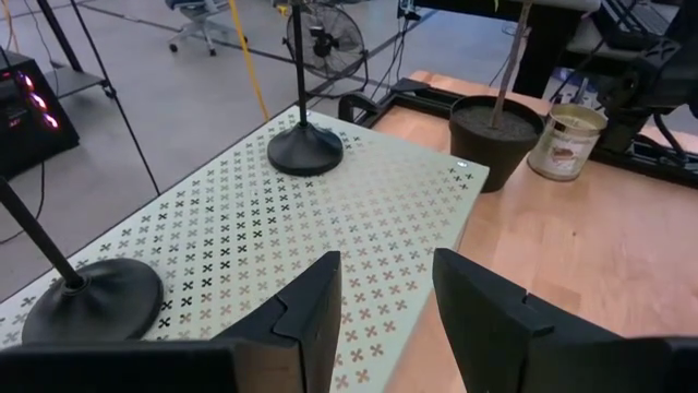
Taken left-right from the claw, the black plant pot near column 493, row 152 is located 164 millimeters to the right.
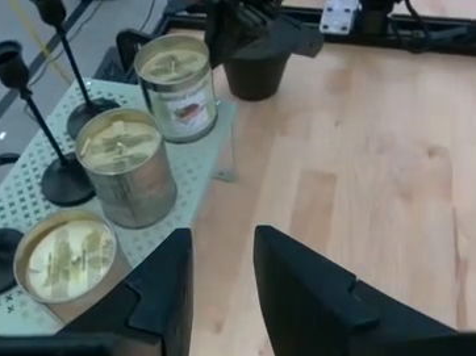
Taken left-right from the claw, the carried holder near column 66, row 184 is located 128 millimeters to the left.
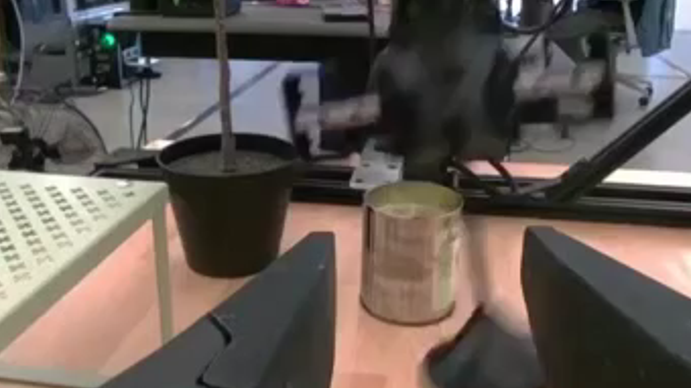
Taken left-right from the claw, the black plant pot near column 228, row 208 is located 119 millimeters to the left.
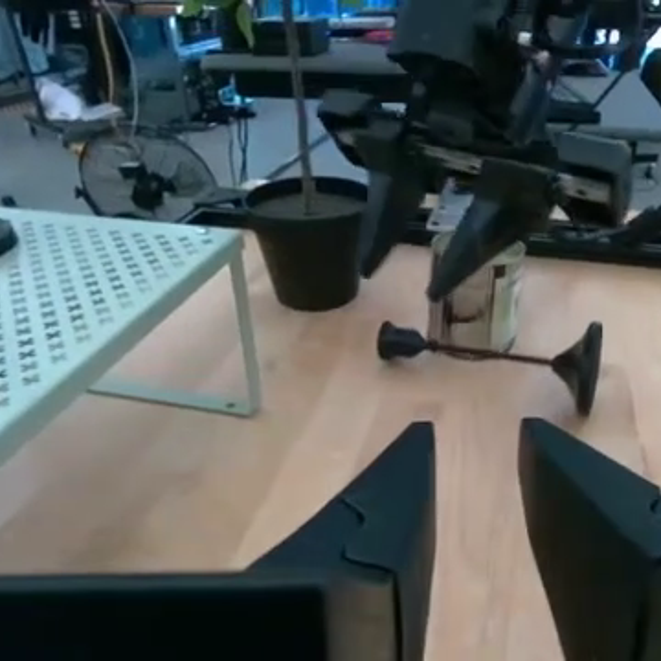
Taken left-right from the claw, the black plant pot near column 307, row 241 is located 105 millimeters to the left.
